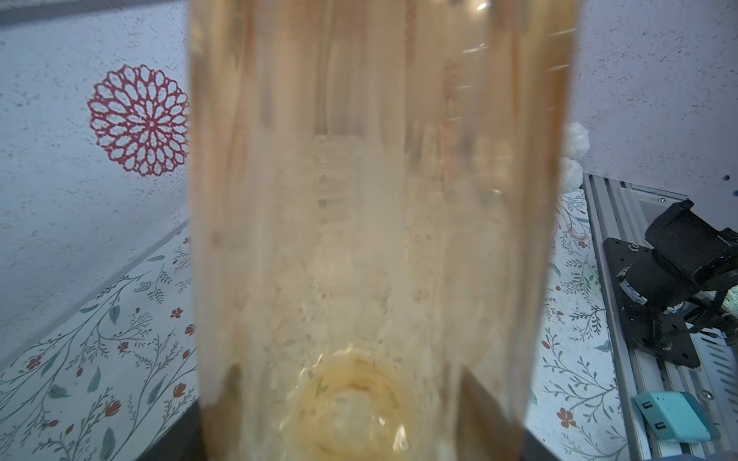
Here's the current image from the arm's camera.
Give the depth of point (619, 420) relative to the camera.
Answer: 28.8 centimetres
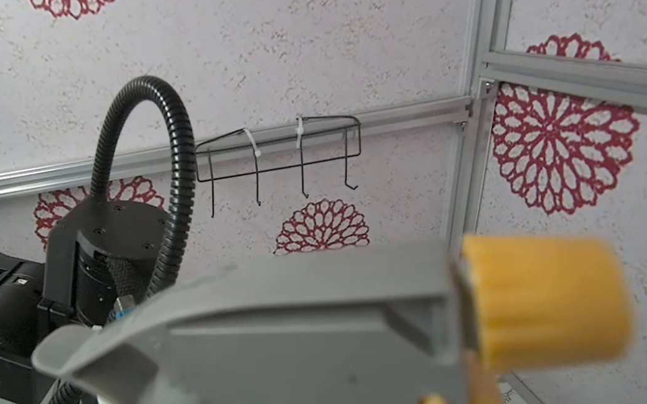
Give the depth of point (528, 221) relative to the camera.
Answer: 69.9 centimetres
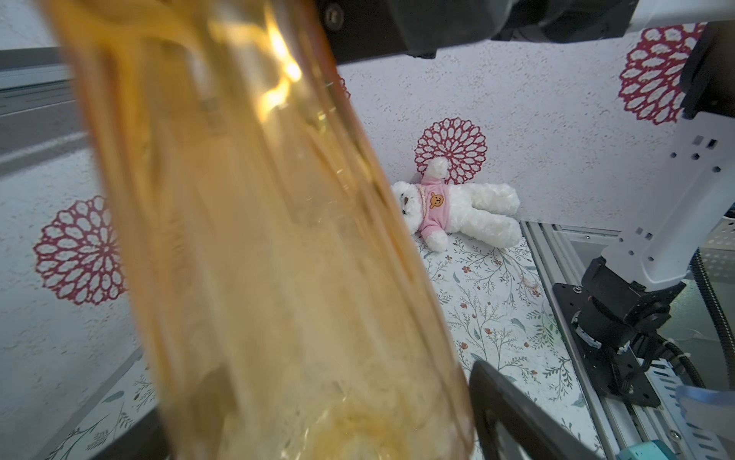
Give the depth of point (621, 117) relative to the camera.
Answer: 53.1 centimetres
